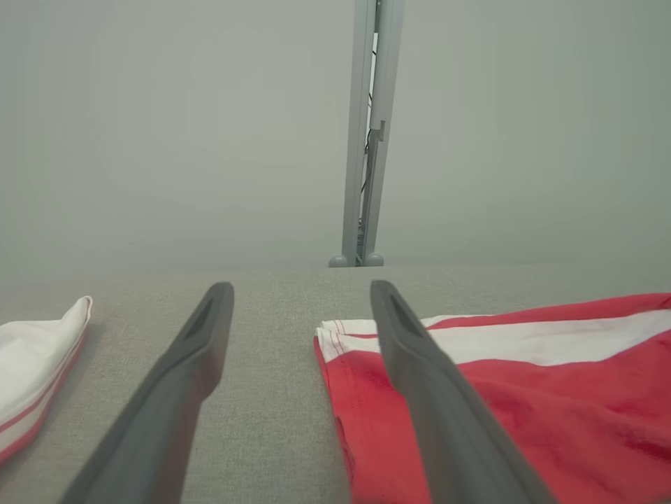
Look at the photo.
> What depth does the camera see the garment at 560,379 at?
0.240 m
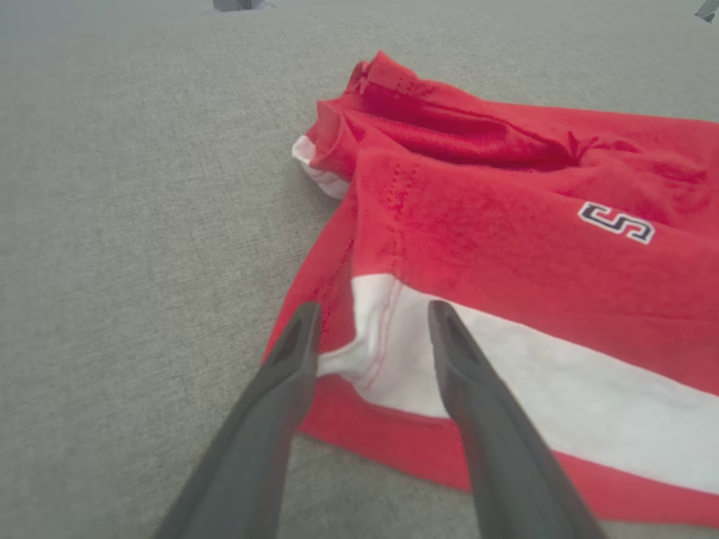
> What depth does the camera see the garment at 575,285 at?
0.124 m
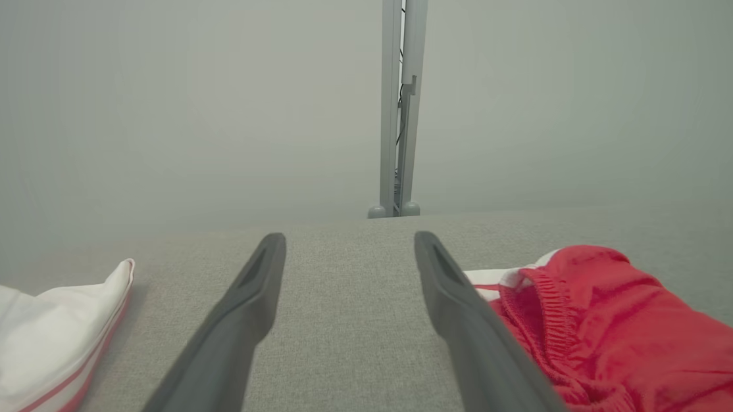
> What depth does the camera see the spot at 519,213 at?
0.429 m
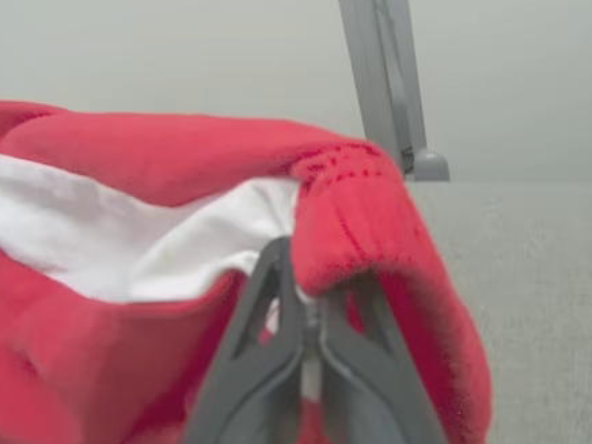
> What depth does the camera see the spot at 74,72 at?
0.895 m
